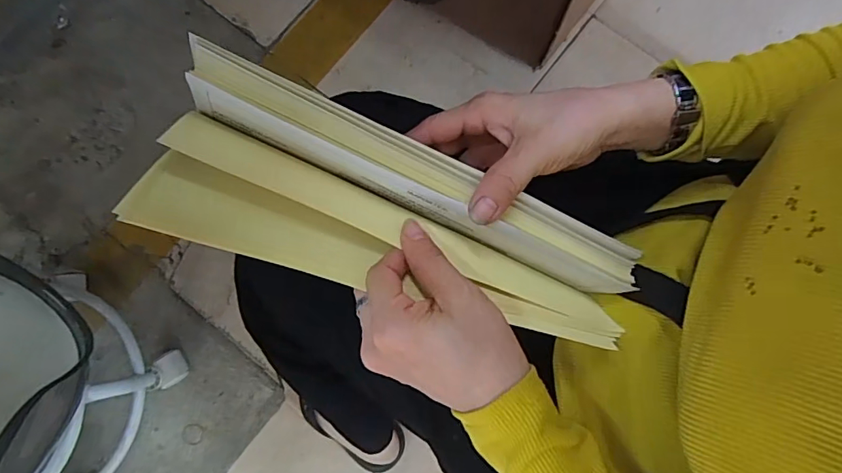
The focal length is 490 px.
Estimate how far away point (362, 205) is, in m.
0.268
